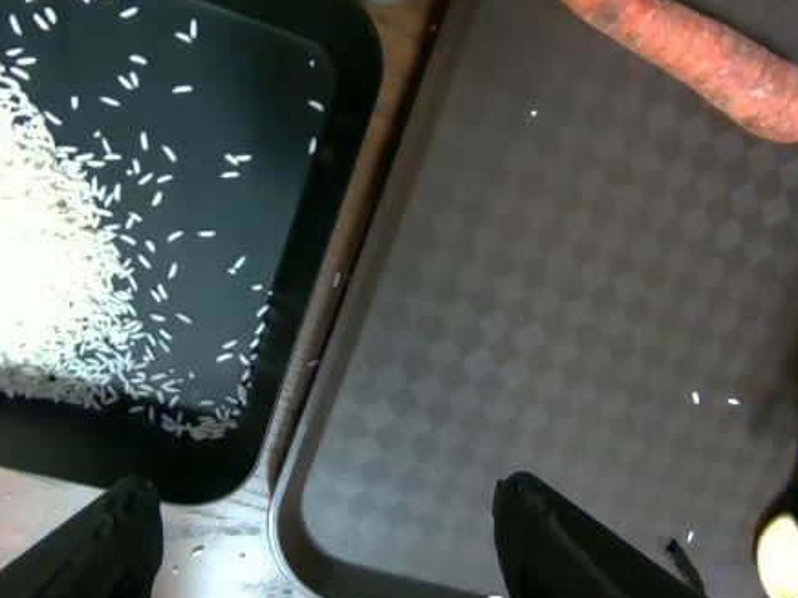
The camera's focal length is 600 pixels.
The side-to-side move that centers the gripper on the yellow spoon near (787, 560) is 24 centimetres right.
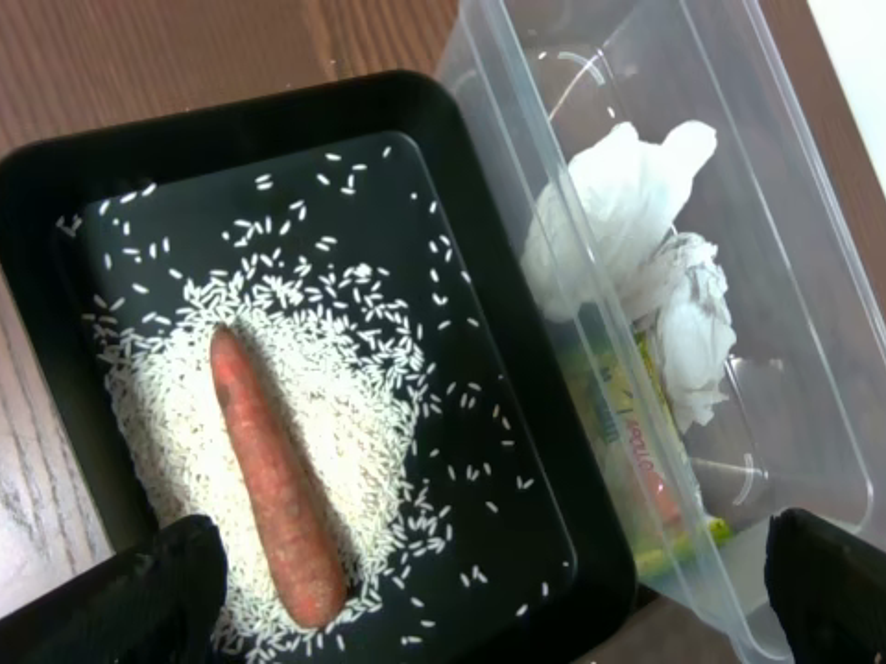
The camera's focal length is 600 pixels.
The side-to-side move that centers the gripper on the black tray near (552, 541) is 3 centimetres right.
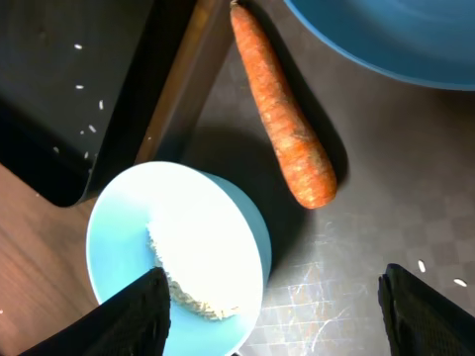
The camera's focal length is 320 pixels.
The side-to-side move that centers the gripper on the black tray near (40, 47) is 19 centimetres left.
